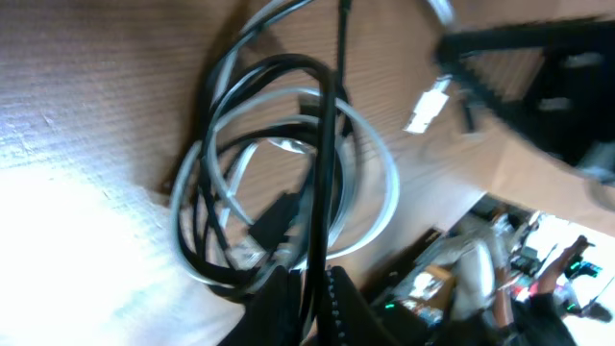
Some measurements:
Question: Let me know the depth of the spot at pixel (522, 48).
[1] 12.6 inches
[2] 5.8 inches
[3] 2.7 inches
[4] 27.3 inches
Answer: 2

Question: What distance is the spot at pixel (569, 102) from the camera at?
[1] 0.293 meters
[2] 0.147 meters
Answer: 2

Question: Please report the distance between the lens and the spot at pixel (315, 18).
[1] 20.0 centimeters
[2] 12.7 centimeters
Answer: 1

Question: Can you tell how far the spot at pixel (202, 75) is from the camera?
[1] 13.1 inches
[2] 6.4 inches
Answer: 2

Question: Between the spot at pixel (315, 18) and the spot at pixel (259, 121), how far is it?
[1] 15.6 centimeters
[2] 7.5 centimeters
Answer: 2

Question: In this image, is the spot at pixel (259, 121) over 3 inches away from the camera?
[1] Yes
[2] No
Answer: 1

